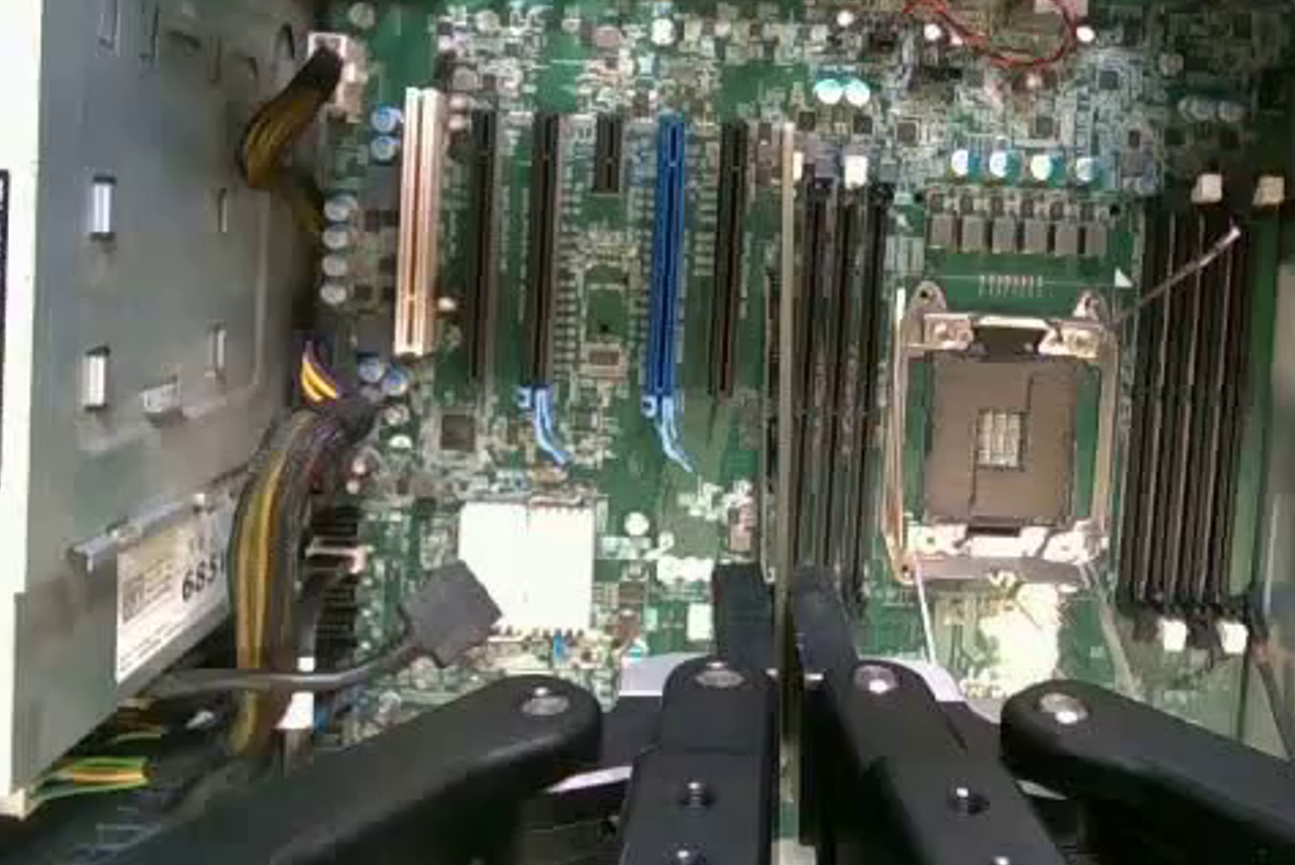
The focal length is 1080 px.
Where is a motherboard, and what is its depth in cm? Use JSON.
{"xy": [704, 227], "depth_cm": 35.7}
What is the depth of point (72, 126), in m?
0.22
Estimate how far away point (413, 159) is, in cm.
34.0
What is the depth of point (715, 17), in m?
0.35
